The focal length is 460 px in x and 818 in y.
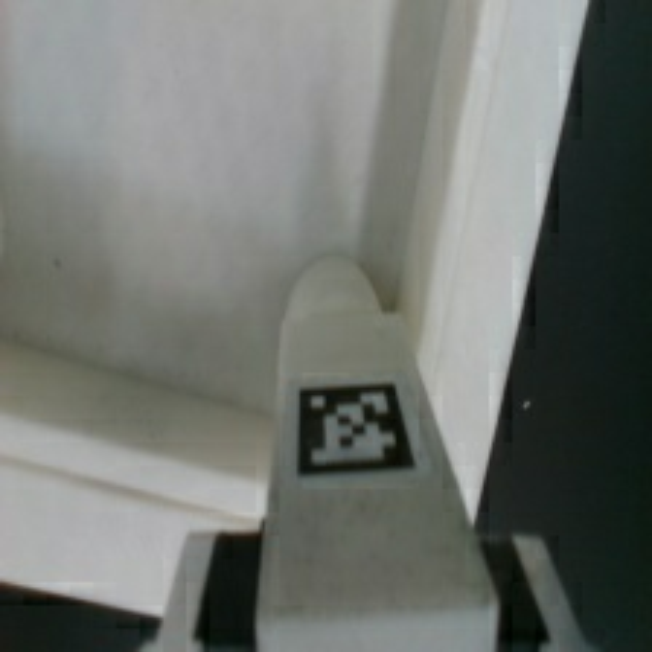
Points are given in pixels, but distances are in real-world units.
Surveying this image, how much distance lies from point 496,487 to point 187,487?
11.4cm

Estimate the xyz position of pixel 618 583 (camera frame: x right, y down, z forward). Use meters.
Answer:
(0.120, 0.062, 0.192)

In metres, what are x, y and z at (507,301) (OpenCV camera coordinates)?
(0.050, -0.003, 0.130)

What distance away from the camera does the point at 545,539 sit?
0.602ft

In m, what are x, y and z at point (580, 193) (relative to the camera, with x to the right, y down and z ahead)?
(0.085, -0.024, 0.157)

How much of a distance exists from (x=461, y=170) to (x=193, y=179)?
7.9 centimetres

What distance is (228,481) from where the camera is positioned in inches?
5.23

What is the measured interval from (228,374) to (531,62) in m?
0.104

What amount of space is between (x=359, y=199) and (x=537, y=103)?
0.053 m

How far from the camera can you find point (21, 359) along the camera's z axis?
0.140 metres

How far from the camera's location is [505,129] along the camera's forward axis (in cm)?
12.1

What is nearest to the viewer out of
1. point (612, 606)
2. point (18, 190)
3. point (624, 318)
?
point (18, 190)

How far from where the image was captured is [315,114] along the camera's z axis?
0.141 metres

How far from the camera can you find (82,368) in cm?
14.6

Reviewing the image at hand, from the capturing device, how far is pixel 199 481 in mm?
132

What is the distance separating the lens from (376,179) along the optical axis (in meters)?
0.147

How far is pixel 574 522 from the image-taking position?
18.4 cm

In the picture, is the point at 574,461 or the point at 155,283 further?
the point at 574,461

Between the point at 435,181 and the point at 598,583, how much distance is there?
13.0 centimetres

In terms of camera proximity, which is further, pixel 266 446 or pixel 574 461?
pixel 574 461

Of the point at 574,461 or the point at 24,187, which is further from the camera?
the point at 574,461

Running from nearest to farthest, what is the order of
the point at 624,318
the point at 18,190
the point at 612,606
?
the point at 18,190 < the point at 624,318 < the point at 612,606

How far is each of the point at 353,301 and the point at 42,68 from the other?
97 millimetres
